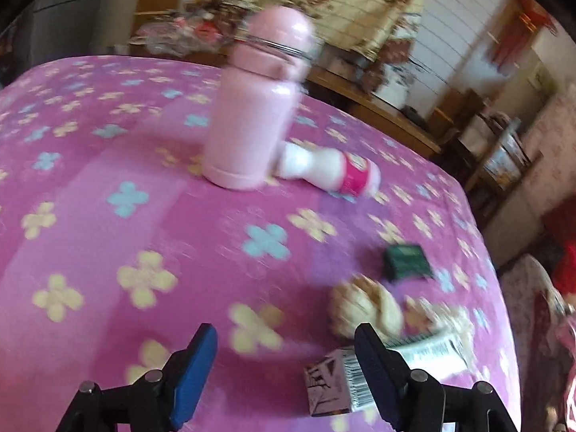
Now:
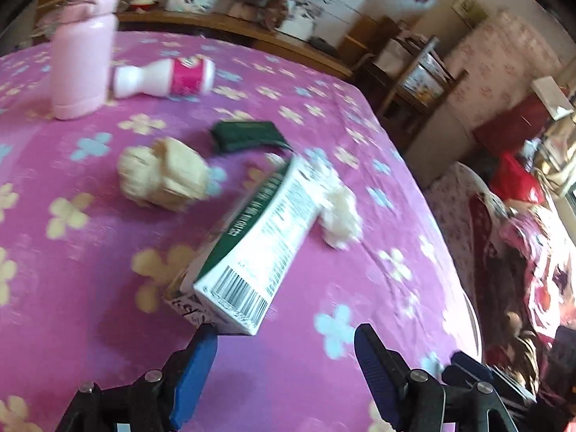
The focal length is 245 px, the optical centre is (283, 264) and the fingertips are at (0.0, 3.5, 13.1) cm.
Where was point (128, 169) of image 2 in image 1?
[350, 315]
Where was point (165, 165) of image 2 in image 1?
[381, 320]
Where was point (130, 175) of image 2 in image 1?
[353, 321]
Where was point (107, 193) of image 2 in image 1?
[298, 313]
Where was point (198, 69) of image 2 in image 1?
[365, 173]
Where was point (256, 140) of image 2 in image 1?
[416, 271]
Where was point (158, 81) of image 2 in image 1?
[325, 173]
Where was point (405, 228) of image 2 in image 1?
[493, 346]
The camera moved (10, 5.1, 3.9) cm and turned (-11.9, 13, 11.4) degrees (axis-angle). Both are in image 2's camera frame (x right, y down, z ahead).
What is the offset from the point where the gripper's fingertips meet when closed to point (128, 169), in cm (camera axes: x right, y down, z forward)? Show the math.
Same point in image 1: (350, 315)
Lens distortion: too large to triangulate
Depth by eye ≈ 11.4 cm
Right of the camera ≈ -9.1 cm
Down from the camera ≈ -5.5 cm
Offset = (right, down, depth) - fingertips = (-9.1, -5.5, 11.4) - (0.0, 3.5, 13.1) = (-9.1, -9.0, -1.7) cm
Between the fingers? no
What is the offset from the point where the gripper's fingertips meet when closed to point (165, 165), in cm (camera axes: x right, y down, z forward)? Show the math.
Same point in image 1: (381, 320)
Lens distortion: too large to triangulate
Depth by eye ≈ 12.3 cm
Right of the camera ≈ -7.0 cm
Down from the camera ≈ -5.8 cm
Offset = (right, down, depth) - fingertips = (-7.0, -5.8, 12.3) - (0.0, 3.5, 13.1) = (-7.0, -9.3, -0.8) cm
Between the fingers? no
